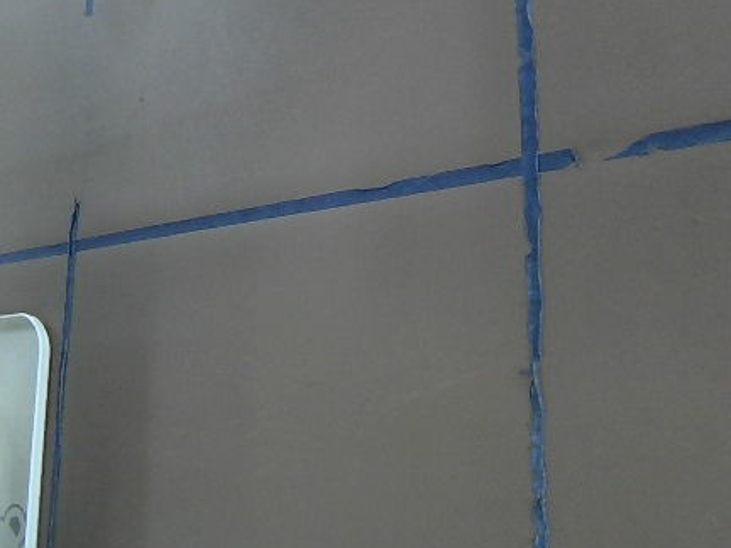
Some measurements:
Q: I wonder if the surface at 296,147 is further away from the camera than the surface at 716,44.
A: Yep.
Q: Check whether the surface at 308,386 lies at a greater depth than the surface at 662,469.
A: Yep.
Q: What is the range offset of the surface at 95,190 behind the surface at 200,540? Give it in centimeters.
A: Roughly 11.9 cm.
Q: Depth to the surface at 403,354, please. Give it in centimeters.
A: Roughly 44.7 cm.
